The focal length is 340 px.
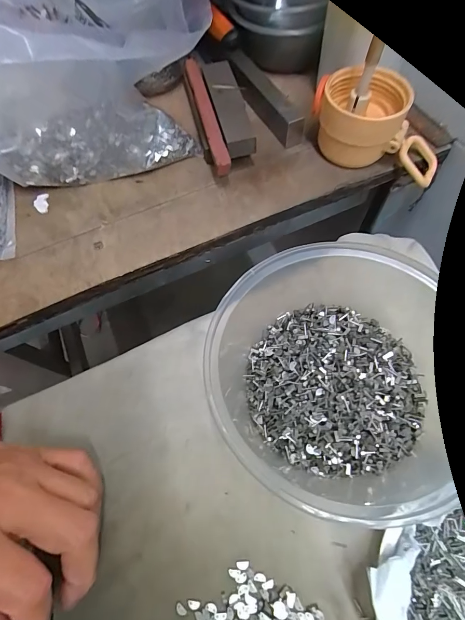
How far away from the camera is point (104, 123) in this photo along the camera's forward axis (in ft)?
0.979

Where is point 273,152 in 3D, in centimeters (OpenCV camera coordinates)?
(3.5, -13.5, 29.4)

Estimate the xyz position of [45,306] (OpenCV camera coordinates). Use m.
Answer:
(-0.134, -0.002, 0.245)

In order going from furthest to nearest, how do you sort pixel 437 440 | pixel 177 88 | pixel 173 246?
pixel 177 88, pixel 173 246, pixel 437 440

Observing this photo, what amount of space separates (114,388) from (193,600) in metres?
0.133

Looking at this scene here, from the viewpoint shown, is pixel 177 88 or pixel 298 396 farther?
pixel 177 88

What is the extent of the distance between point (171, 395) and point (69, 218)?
166 mm

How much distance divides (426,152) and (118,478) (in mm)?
334

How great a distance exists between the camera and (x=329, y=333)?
0.217m

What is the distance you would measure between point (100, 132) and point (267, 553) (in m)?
0.334

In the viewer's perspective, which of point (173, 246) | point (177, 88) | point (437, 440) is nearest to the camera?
point (437, 440)

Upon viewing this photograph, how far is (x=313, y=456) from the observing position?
0.659 feet

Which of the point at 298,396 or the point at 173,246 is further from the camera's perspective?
the point at 173,246

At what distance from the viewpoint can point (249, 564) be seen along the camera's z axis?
0.621 ft

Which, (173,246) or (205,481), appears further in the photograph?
(173,246)

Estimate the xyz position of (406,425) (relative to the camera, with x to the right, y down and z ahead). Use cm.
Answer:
(9.7, 6.5, 19.2)

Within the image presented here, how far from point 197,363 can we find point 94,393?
3.04 inches

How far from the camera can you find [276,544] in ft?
0.637

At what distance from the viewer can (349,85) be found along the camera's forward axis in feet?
0.885

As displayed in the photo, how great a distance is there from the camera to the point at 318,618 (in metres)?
0.177

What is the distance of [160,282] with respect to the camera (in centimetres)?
30.8

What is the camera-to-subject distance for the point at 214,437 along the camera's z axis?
220mm

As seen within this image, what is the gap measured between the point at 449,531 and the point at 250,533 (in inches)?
4.35
